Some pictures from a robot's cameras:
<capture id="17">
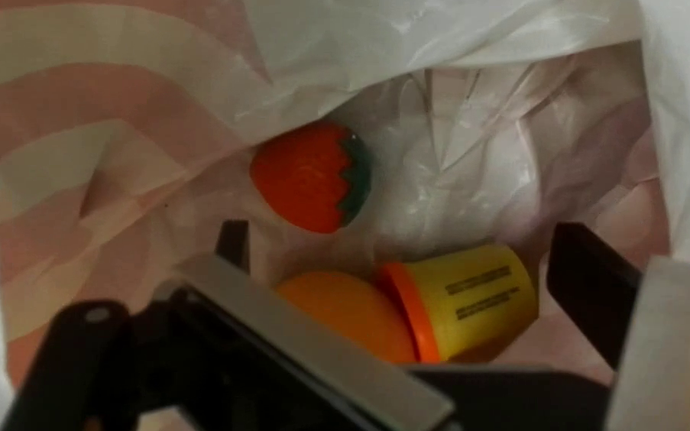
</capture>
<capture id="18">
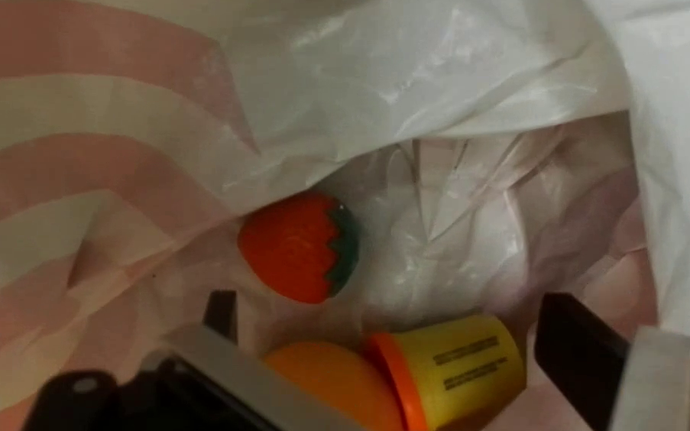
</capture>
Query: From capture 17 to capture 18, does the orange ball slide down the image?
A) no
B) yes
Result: B) yes
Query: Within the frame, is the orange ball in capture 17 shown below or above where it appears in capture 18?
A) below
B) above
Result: B) above
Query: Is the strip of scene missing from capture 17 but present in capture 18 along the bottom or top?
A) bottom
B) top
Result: B) top
